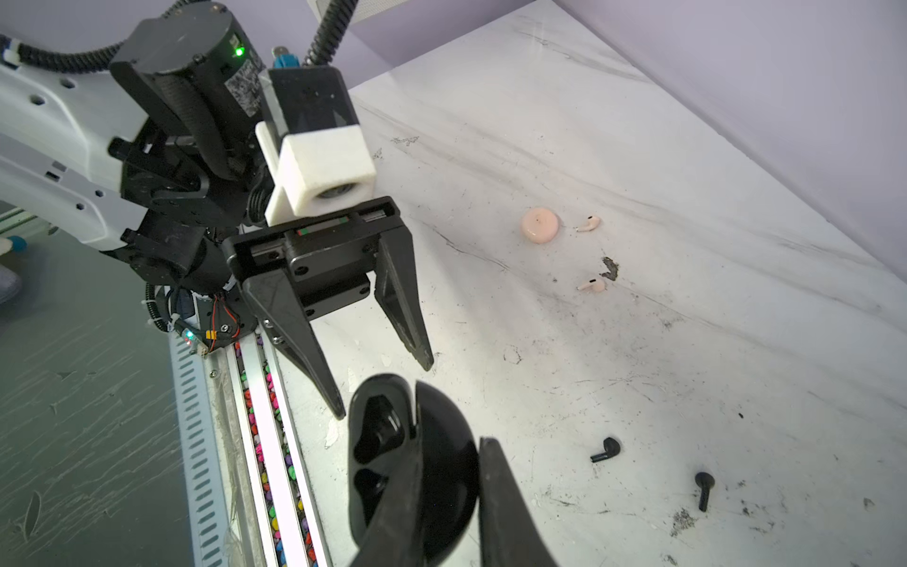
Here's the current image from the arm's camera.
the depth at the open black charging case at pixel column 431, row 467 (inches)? about 3.4 in
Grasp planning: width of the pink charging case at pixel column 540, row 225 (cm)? about 4.8 cm
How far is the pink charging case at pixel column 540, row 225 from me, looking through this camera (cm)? about 42.9 cm
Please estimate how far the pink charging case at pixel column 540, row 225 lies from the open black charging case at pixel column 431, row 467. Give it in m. about 0.384 m
